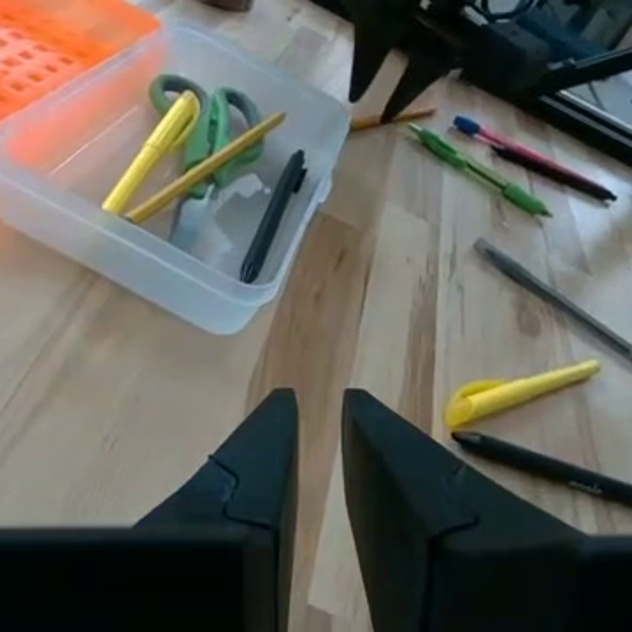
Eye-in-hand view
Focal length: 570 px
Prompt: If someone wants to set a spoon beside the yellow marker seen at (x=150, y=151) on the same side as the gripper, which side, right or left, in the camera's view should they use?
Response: right

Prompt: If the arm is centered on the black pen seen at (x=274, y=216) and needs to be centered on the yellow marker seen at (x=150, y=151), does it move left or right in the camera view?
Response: left

